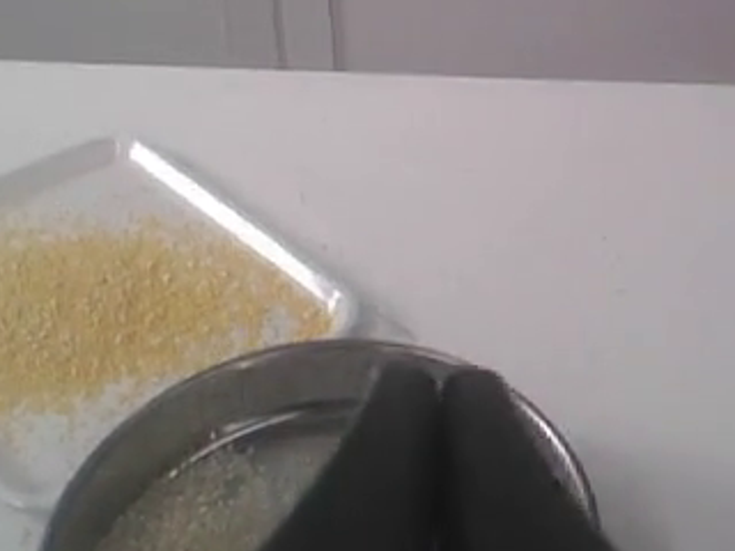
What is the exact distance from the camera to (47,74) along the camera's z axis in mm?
801

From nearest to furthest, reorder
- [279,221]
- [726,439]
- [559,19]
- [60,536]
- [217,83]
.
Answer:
[60,536] → [726,439] → [279,221] → [217,83] → [559,19]

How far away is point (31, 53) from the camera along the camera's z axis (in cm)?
117.3

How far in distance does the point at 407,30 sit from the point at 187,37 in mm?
224

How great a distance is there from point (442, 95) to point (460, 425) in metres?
0.670

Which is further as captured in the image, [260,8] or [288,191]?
[260,8]

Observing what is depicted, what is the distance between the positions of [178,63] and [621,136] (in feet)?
1.923

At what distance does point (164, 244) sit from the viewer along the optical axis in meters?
0.644

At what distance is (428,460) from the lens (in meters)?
0.096

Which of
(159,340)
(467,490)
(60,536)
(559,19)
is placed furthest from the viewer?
(559,19)

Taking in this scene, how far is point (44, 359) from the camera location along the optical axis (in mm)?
580

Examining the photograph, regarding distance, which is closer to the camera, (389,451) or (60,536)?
(389,451)

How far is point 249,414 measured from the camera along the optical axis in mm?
535

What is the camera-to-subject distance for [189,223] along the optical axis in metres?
0.658

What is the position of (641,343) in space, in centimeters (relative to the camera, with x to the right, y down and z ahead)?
(13.8, 3.4, 57.0)

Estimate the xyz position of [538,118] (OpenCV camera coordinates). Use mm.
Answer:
(112, -103, 732)

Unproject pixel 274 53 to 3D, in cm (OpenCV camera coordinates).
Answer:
(-9.5, -22.5, 114.1)

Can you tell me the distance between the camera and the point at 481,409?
0.107 metres

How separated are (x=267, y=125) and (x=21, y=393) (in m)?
0.253

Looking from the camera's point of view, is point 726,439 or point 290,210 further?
point 290,210

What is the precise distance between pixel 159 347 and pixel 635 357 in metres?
0.237

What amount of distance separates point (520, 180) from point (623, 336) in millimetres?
143

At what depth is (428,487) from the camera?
9.4 cm
